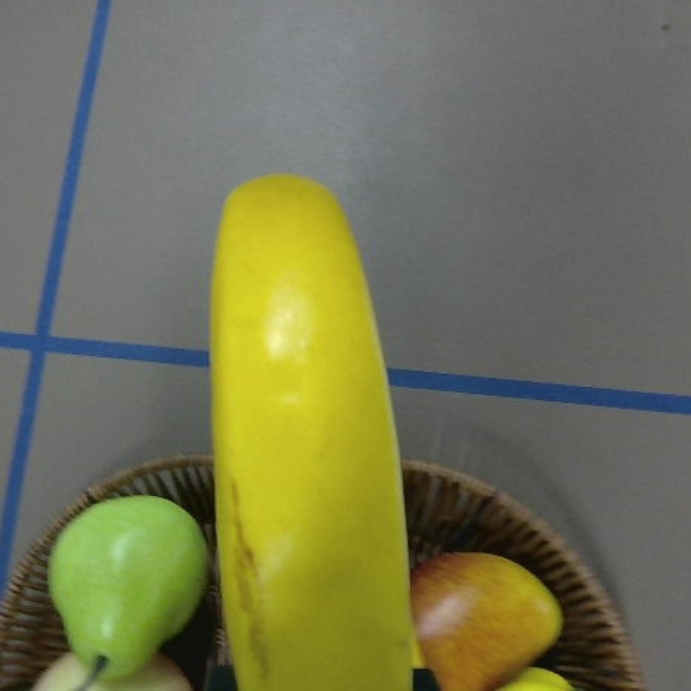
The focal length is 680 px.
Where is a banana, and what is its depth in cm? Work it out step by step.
Position in the image: (304, 471)
Edge pixels: (214, 445), (395, 427)
Size in the image = √((395 - 214)² + (445 - 427)²) = 182 px
Actual size ≈ 3.7 cm
Distance from the camera = focal length · actual size / size in the image = 680 · 3.7 / 182 = 13.8 cm
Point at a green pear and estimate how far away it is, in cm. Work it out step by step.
Position in the image: (129, 572)
Edge pixels: (70, 523), (179, 631)
Size in the image = √((179 - 70)² + (631 - 523)²) = 153 px
Actual size ≈ 7.5 cm
Distance from the camera = focal length · actual size / size in the image = 680 · 7.5 / 153 = 33.3 cm
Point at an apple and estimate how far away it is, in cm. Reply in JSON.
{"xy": [482, 607], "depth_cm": 29.0}
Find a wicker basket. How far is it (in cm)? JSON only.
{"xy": [470, 499], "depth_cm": 33.1}
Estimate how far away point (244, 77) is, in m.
0.452
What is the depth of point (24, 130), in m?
0.467
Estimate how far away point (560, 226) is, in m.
0.400
